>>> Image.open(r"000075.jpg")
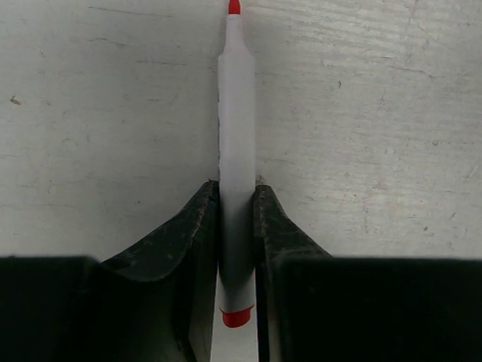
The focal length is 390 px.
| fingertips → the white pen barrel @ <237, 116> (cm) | 3.3 |
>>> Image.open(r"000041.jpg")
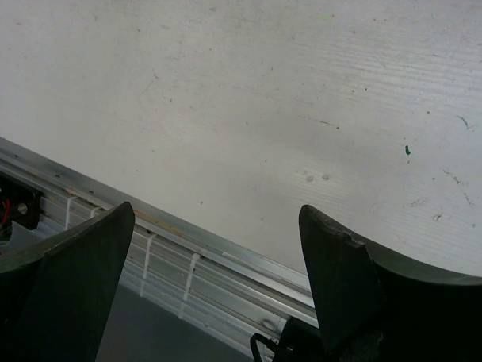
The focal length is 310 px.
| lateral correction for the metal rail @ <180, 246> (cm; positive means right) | -5.5 |
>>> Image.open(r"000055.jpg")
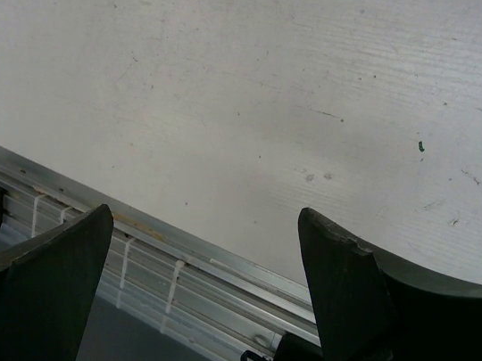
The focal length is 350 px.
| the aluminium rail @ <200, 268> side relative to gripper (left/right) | left |
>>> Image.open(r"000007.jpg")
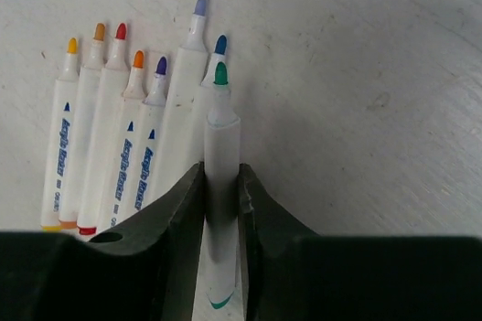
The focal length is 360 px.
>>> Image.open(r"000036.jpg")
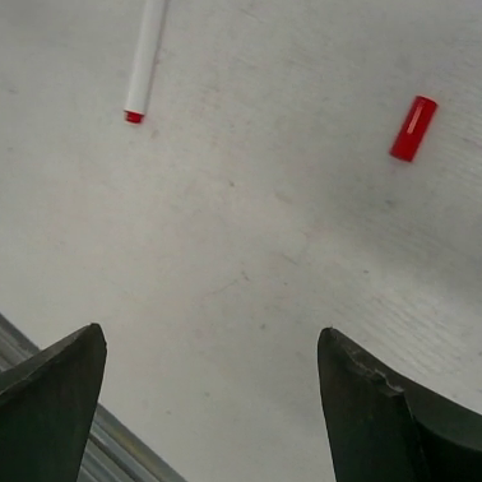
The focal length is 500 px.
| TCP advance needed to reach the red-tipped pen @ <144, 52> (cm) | 23.7 |
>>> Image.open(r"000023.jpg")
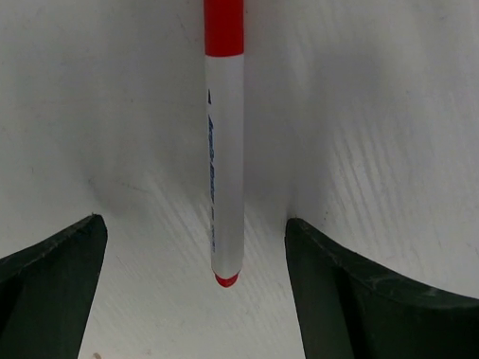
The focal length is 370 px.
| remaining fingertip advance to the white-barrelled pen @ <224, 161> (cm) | 1.0 |
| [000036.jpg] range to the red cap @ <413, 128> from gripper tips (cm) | 16.5 |
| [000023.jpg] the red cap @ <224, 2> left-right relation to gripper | right |
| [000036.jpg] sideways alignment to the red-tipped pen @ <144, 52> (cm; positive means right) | -5.1 |
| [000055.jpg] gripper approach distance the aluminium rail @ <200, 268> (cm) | 7.9 |
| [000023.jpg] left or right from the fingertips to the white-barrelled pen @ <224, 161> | right |
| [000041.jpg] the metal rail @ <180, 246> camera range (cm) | 39.5 |
